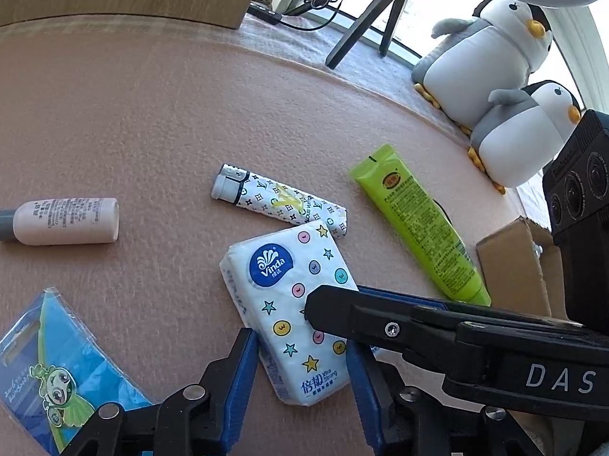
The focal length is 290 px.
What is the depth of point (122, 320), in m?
0.110
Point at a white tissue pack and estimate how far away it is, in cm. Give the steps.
Position in the image: (286, 297)
Endpoints: (267, 234), (339, 389)
Size in the image = √((339 - 267)² + (389 - 234)²) = 171 px
Actual size ≈ 7.5 cm
Distance from the camera = focal length × actual size / size in the image = 290 × 7.5 / 171 = 12.7 cm
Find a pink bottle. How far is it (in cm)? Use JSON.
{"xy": [63, 221], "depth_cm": 9.4}
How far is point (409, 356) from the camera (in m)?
0.083
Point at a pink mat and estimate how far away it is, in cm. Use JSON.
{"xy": [134, 126], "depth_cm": 14.5}
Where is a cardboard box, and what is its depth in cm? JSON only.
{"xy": [515, 259], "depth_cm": 22.4}
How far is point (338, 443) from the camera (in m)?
0.132
